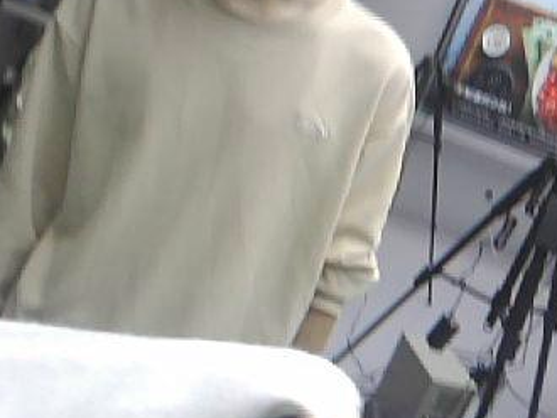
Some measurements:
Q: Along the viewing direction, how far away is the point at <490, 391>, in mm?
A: approximately 1677 mm
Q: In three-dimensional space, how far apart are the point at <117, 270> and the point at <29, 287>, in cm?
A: approximately 10.3 cm
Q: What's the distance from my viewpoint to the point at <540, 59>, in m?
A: approximately 4.382 m
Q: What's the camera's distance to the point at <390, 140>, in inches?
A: approximately 36.9 in
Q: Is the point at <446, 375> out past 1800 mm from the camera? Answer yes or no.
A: yes
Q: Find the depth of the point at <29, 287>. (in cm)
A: approximately 94.2 cm
